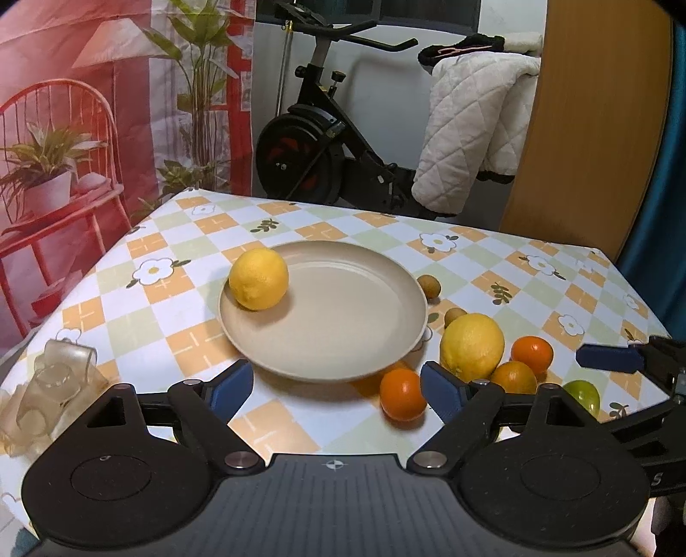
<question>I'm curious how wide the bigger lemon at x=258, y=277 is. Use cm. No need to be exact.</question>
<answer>6 cm</answer>
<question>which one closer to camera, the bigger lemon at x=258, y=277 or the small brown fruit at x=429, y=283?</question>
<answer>The bigger lemon</answer>
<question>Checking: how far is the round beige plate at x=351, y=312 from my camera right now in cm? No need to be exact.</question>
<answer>31 cm</answer>
